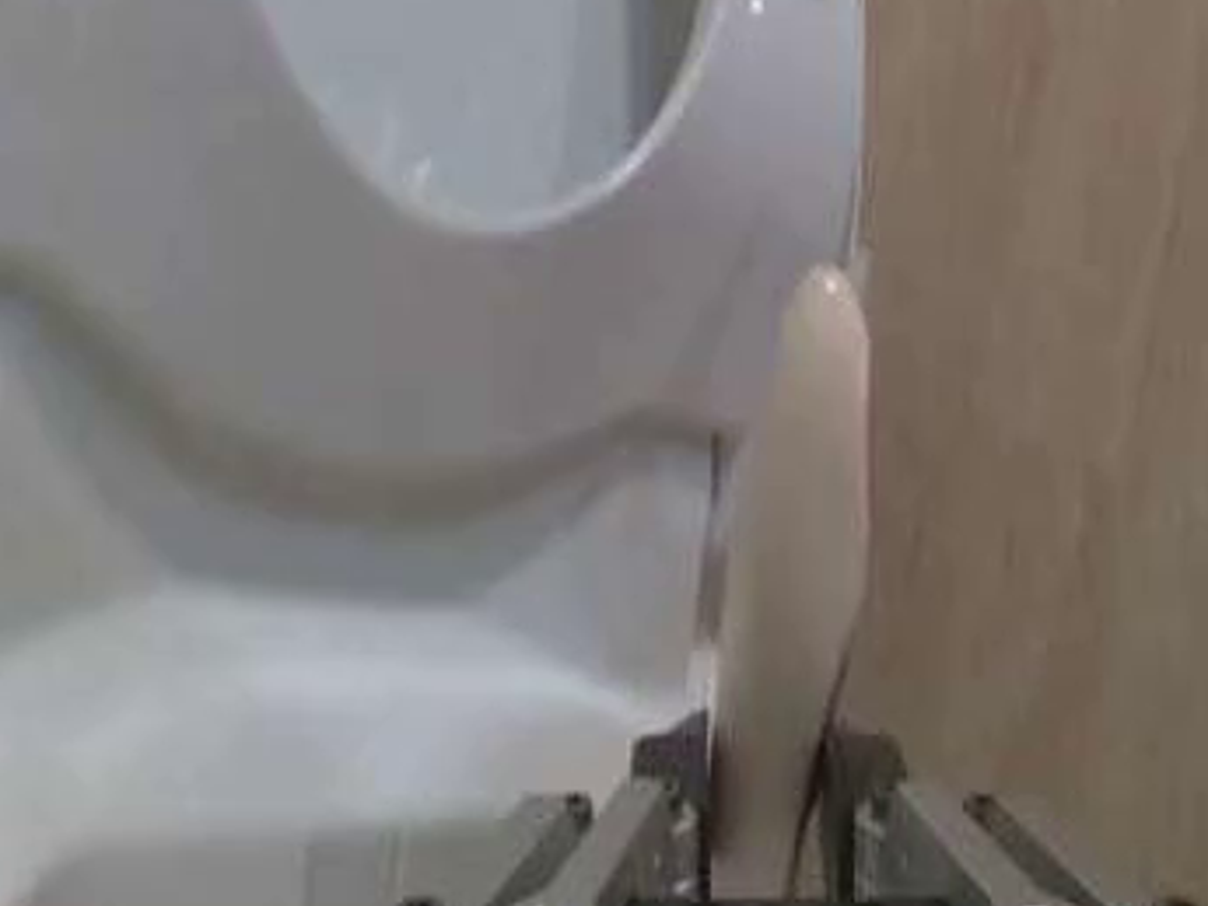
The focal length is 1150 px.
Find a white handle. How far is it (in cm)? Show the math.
Pixel: (803, 508)
Opposite edges: (727, 573), (867, 583)
Size in pixels = √((867 − 727)² + (583 − 573)²) = 140 px
Physical size ≈ 2.4 cm
Distance from the camera = focal length × physical size ÷ size in pixels = 1150 × 2.4 ÷ 140 = 19.7 cm
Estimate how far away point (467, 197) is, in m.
0.450
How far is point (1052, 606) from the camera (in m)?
0.757
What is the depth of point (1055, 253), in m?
0.779
